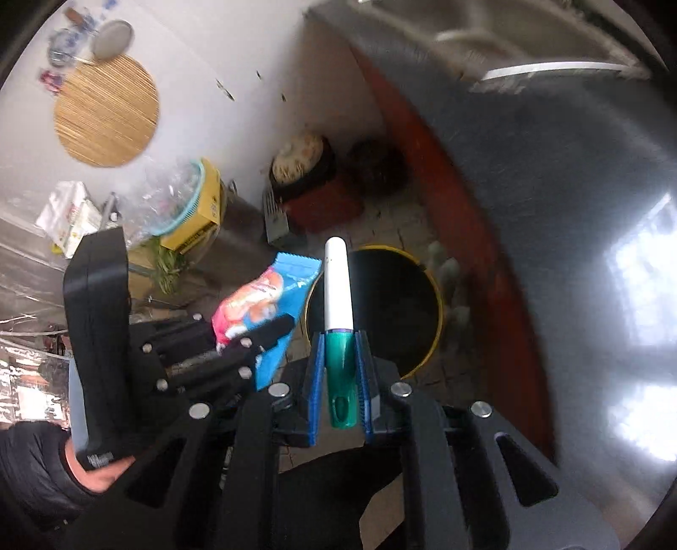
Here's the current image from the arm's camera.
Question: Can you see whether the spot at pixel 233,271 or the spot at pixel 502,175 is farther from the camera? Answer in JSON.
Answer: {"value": "spot at pixel 233,271"}

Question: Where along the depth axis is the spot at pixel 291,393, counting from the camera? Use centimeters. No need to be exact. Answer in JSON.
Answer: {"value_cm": 7}

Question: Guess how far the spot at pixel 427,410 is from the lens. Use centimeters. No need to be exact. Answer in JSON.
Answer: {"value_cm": 6}

